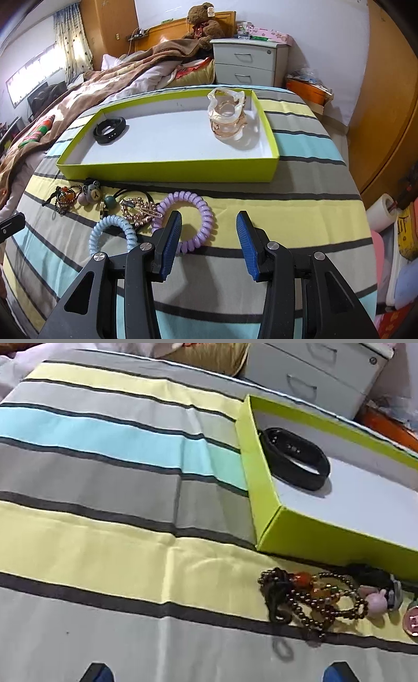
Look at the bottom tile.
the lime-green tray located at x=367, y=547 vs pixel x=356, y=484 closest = The lime-green tray located at x=367, y=547.
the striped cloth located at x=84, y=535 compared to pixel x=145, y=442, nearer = The striped cloth located at x=84, y=535.
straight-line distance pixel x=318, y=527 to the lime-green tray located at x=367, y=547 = 1.6in.
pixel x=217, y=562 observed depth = 7.4in.
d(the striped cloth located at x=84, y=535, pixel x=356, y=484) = 9.4in.
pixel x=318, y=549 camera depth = 8.0in.
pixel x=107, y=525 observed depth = 7.3in.
